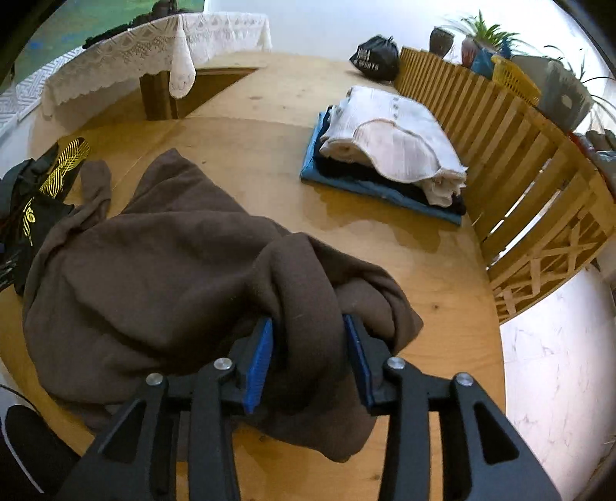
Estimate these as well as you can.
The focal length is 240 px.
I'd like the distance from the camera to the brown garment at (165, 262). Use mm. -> 223 mm or so.
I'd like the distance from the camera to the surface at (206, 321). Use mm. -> 166 mm or so.
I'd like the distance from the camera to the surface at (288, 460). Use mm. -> 168 mm or so.
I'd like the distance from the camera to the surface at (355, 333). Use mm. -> 99 mm or so.
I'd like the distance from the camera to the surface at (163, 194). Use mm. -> 280 mm or so.
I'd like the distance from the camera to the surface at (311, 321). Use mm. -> 107 mm or so.
